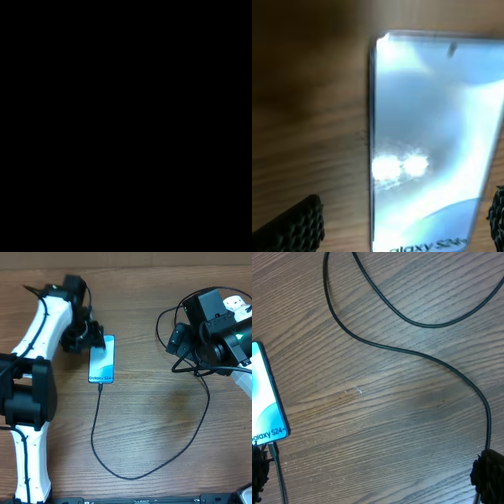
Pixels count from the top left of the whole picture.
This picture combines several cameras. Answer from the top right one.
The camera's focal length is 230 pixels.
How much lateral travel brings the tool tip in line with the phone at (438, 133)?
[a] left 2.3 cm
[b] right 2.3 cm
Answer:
[b] right 2.3 cm
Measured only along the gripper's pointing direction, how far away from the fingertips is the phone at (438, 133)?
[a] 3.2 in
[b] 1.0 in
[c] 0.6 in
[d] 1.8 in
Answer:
[d] 1.8 in
